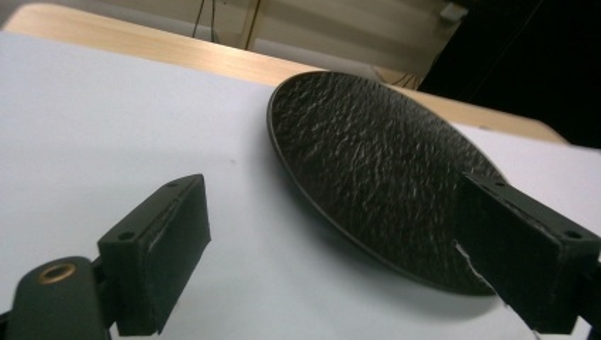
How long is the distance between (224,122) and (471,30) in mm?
1398

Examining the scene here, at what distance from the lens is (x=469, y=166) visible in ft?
0.885

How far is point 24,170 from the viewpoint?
13.6 cm

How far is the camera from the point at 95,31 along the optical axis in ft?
0.885

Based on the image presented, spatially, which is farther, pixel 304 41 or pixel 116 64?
pixel 304 41

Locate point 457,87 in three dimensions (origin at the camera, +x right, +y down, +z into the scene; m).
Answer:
(0.727, -0.387, 1.424)

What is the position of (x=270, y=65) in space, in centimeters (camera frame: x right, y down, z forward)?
(-3.4, -11.7, 34.3)

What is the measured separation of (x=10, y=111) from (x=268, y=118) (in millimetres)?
132

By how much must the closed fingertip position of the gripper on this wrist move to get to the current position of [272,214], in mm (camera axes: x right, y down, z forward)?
(-25, 17, 58)

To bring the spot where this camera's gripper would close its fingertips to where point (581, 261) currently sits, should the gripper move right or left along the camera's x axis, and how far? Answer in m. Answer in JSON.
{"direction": "right", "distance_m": 0.046}

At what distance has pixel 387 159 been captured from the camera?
242mm

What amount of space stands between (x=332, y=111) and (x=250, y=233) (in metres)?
0.135

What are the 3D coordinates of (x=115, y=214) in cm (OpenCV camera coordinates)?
(-8.3, 2.0, 13.8)

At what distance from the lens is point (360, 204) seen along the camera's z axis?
18.9 centimetres

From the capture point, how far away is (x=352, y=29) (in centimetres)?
151.5

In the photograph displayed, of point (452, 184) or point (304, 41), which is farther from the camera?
point (304, 41)

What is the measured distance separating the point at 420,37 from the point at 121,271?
193.2cm

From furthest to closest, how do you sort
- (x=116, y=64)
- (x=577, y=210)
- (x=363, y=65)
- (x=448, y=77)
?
(x=363, y=65) → (x=448, y=77) → (x=577, y=210) → (x=116, y=64)

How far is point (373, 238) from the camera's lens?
165 mm

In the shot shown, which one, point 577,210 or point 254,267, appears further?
point 577,210

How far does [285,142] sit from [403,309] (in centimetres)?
11.4

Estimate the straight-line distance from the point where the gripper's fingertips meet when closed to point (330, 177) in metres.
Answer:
0.083

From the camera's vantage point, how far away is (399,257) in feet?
0.523

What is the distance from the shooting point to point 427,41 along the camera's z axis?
1736mm

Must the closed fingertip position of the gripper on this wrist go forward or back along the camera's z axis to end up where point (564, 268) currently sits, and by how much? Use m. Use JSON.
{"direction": "back", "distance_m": 0.052}

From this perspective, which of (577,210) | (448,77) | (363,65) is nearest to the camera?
(577,210)

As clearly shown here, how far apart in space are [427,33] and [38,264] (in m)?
1.936
